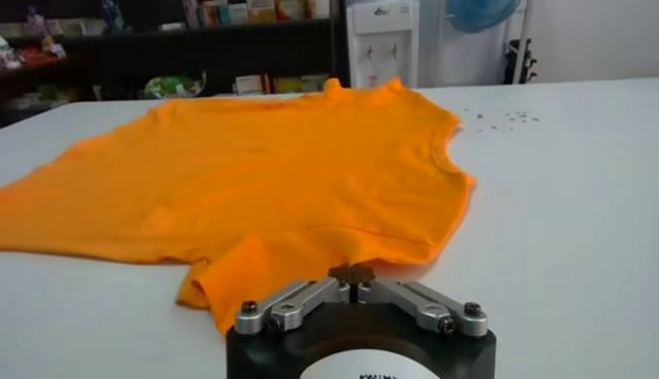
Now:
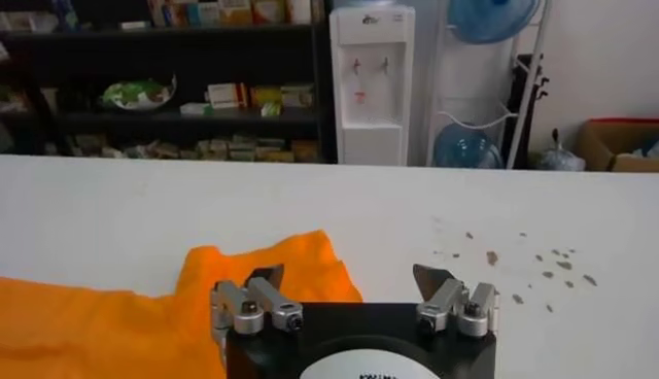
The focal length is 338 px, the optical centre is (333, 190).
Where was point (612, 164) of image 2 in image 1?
hidden
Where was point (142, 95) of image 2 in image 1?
[179, 86]
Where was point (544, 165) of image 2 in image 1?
hidden
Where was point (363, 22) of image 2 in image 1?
[375, 13]
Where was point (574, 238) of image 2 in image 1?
[528, 107]
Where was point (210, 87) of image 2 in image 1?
[238, 78]
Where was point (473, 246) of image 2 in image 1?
[467, 113]
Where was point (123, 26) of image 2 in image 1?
[162, 27]
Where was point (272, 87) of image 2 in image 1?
[293, 77]
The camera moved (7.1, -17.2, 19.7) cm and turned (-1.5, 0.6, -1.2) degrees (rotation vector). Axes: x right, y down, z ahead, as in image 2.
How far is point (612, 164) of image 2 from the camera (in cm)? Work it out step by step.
Same point in image 1: hidden, so can't triangulate
Depth ≈ 142.0 cm
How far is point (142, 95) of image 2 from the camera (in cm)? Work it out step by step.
Same point in image 1: (179, 86)
Lens distortion: small
With the camera's turn undone = (179, 86) rotated by (1.5, -0.6, 1.2) degrees = (176, 72)
Disparity in x = 176 - 142 = 34 px
Pixels from centre = 176 - 333 = -157 px
Depth = (focal length × move right - pixels from centre × move ahead) / disparity = (338 × 7.1 - (-157) × 19.7) / 34 = (2399.8 - (-3092.9)) / 34 = 5492.7 / 34 = 161.5 cm
